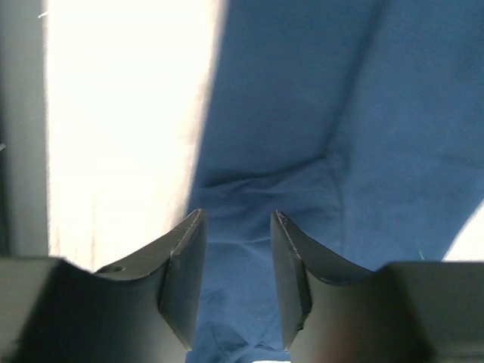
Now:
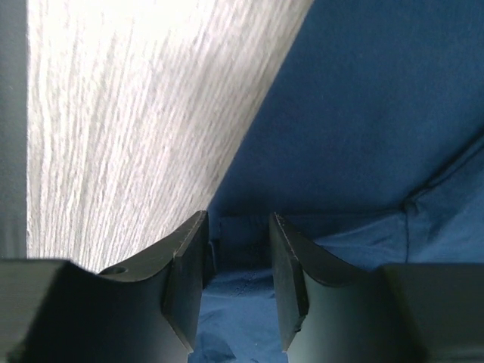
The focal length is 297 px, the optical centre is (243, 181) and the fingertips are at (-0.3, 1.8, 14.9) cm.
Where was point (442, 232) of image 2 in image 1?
[352, 164]
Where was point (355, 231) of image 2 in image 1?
[295, 180]
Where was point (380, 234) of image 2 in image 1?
[312, 177]
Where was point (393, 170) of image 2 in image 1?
[307, 130]
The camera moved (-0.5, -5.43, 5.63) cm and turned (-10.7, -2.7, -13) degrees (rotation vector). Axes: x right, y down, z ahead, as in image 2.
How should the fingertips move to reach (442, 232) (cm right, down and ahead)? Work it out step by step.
In image 1: (352, 164)
Lens distortion: small
Without the rotation = (352, 164) rotated by (10.7, 2.7, 13) degrees = (378, 135)
Shift in y = 135 - 232 = -97 px
Pixels from centre = 135 - 181 = -46 px
Depth = (focal length × move down - pixels from centre × move ahead) / shift = (297 × (-5.43) - (-46) × 5.63) / (-97) = (-1612.71 - (-258.98)) / (-97) = -1353.73 / (-97) = 14.0 cm
Right of the camera ≈ 9.6 cm
Down from the camera ≈ 2.4 cm
Offset = (right, down, depth) - fingertips = (9.6, 2.4, 14.0) - (-0.3, 1.8, 14.9) = (9.9, 0.6, -0.9) cm
Between the fingers? no
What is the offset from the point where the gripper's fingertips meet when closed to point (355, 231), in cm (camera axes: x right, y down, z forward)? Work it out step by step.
In image 1: (295, 180)
Lens distortion: small
Without the rotation = (295, 180) rotated by (10.7, 2.7, 13) degrees = (316, 138)
Shift in y = 138 - 231 = -93 px
Pixels from centre = 138 - 181 = -43 px
Depth = (focal length × move down - pixels from centre × move ahead) / shift = (297 × (-5.43) - (-43) × 5.63) / (-93) = (-1612.71 - (-242.09)) / (-93) = -1370.62 / (-93) = 14.7 cm
Right of the camera = (x - centre x) × depth / focal length = (355 - 243) × 14.7 / 297 = 5.5 cm
Down from the camera = (y - centre y) × depth / focal length = (231 - 181) × 14.7 / 297 = 2.5 cm
Offset = (right, down, depth) - fingertips = (5.5, 2.5, 14.7) - (-0.3, 1.8, 14.9) = (5.8, 0.7, -0.2) cm
Between the fingers? no
